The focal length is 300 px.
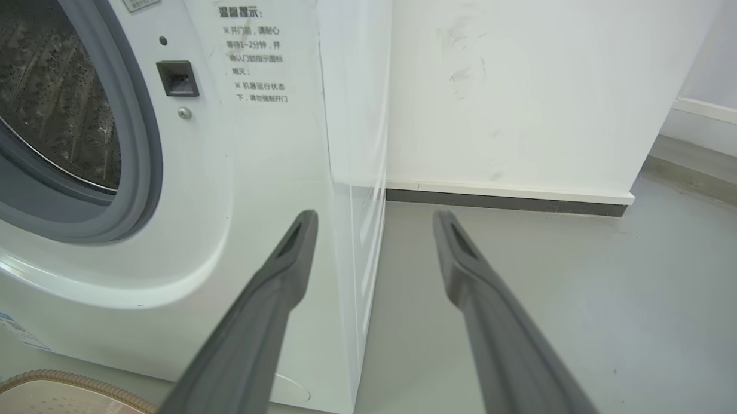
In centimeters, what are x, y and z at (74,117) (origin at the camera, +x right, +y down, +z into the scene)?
(-52.6, -16.0, 50.4)

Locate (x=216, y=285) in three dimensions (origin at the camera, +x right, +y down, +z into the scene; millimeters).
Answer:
(-143, 74, 277)

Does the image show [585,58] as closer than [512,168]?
Yes

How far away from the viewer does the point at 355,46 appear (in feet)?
0.751

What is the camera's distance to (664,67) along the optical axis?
2.020 ft

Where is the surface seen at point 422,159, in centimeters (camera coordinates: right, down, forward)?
(15.3, -13.5, 82.9)

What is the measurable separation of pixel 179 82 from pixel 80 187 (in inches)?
12.21

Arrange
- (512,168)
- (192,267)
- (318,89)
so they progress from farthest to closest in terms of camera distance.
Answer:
(512,168) → (192,267) → (318,89)

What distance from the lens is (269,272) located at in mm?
82

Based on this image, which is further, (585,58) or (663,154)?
(663,154)

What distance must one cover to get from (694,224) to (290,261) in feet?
3.868

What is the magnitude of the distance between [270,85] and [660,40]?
85.9 centimetres

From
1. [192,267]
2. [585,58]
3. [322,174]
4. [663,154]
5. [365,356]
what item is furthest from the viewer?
[663,154]

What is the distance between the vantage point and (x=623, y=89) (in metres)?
0.655

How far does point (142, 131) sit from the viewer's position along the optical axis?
0.211 metres

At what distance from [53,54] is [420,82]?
717mm

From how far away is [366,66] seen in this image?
0.292 m

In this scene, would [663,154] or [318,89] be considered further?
[663,154]

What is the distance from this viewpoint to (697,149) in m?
1.044

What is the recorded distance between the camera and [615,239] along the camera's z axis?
0.749 metres

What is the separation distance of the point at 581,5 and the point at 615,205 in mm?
537

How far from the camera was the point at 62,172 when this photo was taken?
373 mm

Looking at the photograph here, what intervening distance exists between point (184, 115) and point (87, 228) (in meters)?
0.208
